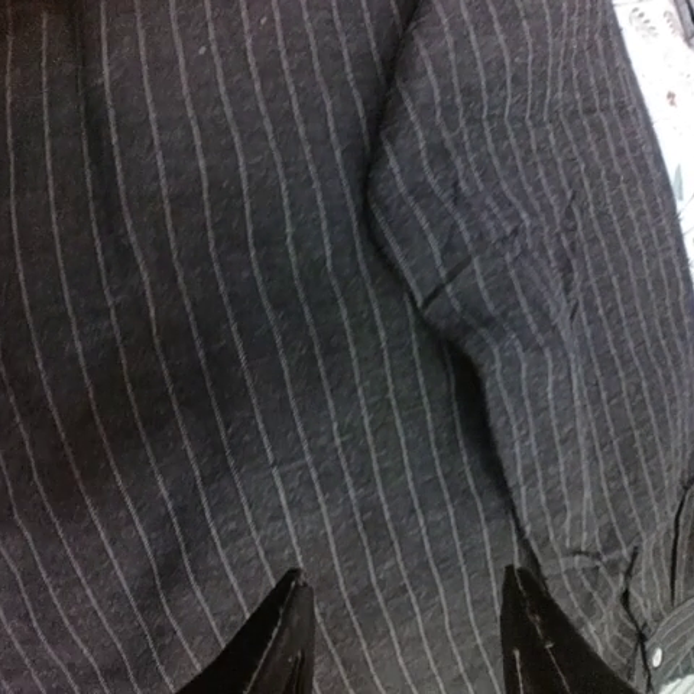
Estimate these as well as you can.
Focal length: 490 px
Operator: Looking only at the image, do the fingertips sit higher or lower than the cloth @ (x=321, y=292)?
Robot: lower
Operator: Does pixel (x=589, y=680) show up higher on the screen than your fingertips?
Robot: no
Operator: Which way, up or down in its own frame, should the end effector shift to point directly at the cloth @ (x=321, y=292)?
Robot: up
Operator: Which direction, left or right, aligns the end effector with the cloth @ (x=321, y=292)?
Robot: left
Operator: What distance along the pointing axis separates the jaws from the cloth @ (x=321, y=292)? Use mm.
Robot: 78 millimeters
